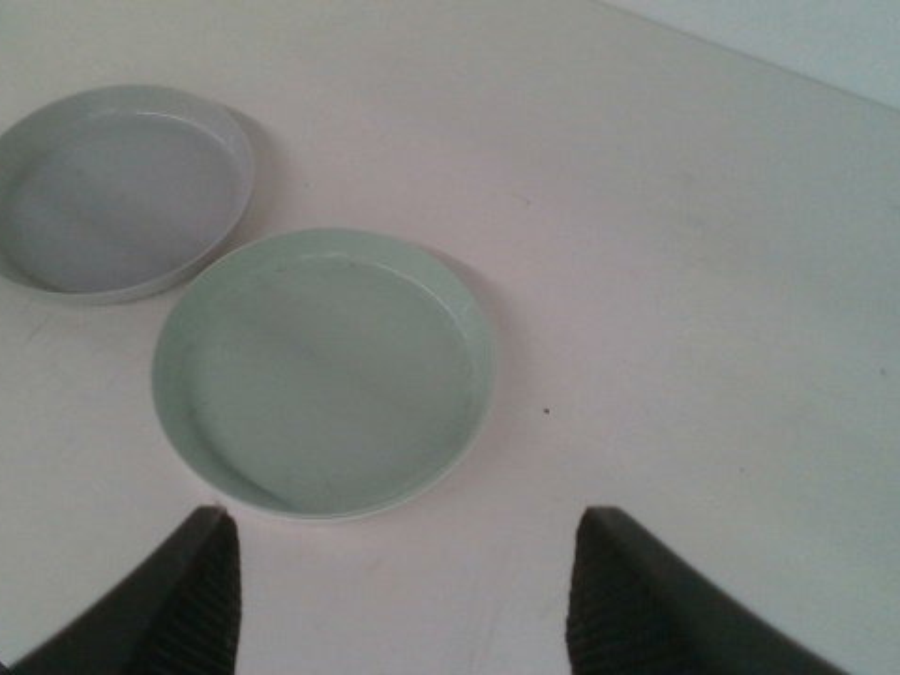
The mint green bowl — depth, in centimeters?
It's about 47.1cm away.
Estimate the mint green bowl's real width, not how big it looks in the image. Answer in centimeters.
Close to 18.2cm.
